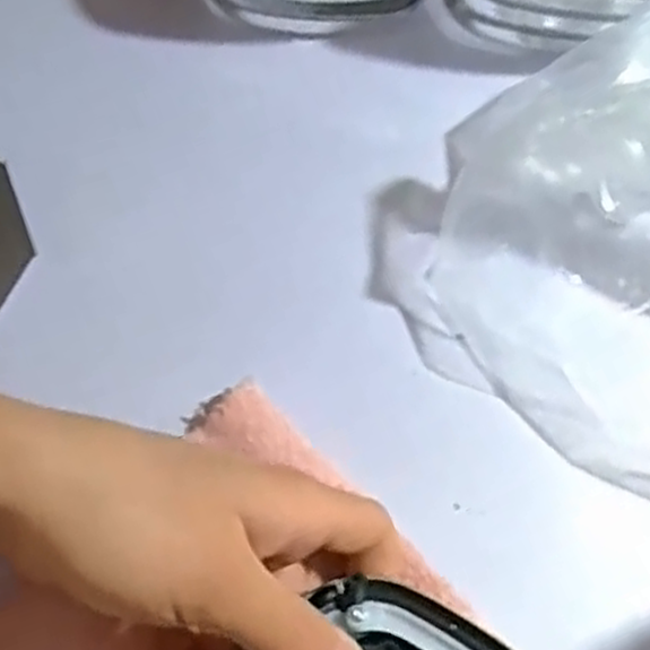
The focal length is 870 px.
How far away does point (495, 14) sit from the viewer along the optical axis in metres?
0.42

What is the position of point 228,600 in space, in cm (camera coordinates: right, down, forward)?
(-2.7, 7.8, 25.4)

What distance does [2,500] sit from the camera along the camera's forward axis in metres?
0.24

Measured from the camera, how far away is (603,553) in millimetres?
559

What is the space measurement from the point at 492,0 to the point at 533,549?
0.35 meters

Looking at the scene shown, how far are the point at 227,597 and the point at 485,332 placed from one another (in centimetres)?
17.4

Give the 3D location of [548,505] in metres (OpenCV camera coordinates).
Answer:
(0.149, 0.119, 0.571)

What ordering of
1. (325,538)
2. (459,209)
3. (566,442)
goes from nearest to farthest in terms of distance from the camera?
(325,538) → (566,442) → (459,209)

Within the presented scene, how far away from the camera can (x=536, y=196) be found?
0.40m

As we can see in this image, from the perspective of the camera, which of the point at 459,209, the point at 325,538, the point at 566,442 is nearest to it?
the point at 325,538

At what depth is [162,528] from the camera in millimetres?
248

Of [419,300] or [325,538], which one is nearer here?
[325,538]

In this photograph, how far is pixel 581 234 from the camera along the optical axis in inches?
16.10

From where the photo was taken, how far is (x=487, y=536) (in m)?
0.58

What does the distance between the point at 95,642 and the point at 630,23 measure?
0.35 meters

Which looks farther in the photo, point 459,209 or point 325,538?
point 459,209

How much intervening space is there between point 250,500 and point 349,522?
44 mm

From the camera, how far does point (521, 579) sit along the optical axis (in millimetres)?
572

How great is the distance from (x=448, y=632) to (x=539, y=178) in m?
0.21

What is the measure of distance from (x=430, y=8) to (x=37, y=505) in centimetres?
32.3

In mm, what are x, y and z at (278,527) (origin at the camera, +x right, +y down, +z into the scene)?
(-14, 62, 273)

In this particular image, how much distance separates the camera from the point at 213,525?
25.3cm
